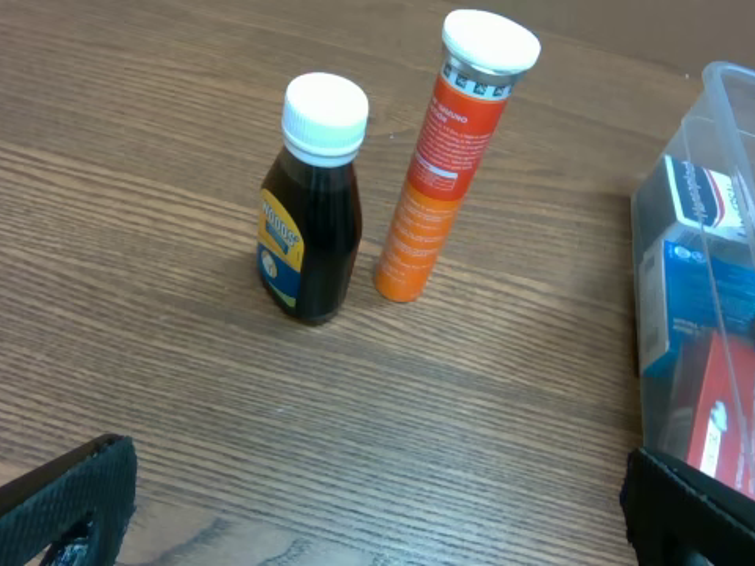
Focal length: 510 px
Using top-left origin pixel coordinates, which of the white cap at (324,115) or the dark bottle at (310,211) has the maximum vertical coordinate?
The dark bottle
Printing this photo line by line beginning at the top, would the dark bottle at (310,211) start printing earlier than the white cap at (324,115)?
No
